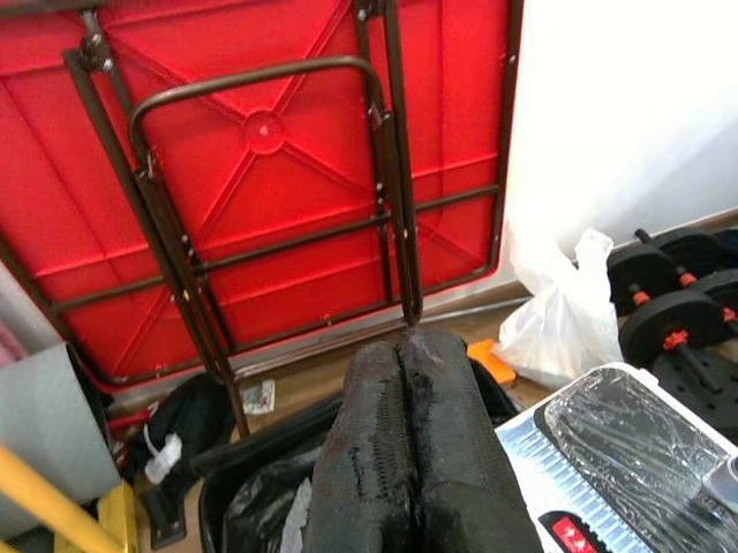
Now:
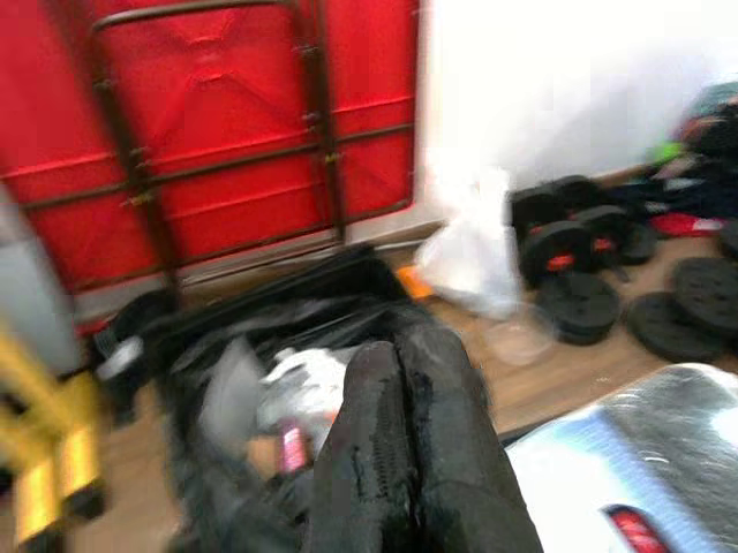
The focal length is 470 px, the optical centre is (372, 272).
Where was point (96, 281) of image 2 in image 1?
[138, 377]
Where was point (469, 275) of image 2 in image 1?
[563, 356]
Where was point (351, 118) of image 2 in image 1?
[425, 183]
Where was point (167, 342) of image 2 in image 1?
[220, 476]
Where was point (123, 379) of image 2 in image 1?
[169, 486]
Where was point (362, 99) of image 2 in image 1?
[440, 162]
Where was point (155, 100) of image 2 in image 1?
[203, 182]
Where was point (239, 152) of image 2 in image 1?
[298, 231]
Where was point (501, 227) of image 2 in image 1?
[601, 304]
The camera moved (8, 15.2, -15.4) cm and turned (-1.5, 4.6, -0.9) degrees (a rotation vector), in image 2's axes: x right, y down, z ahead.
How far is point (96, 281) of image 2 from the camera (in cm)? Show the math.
Same point in image 1: (138, 377)
Lens distortion: small
Without the rotation = (138, 377) rotated by (1.5, -4.6, 0.9) degrees = (89, 364)
Shift in y = 364 - 281 = 83 px
Pixels from centre = 364 - 272 = 92 px
Depth = (focal length · move down - pixels from centre · move ahead) / shift = (470 · 15.2 - 92 · (-15.4)) / 83 = (7144 - (-1416.8)) / 83 = 8560.8 / 83 = 103.1 cm
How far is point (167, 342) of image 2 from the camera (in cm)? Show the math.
Same point in image 1: (220, 476)
Lens distortion: small
Without the rotation = (220, 476) rotated by (1.5, -4.6, 0.9) degrees = (176, 465)
Shift in y = 465 - 342 = 123 px
Pixels from centre = 465 - 272 = 193 px
Depth = (focal length · move down - pixels from centre · move ahead) / shift = (470 · 15.2 - 193 · (-15.4)) / 123 = (7144 - (-2972.2)) / 123 = 10116.2 / 123 = 82.2 cm
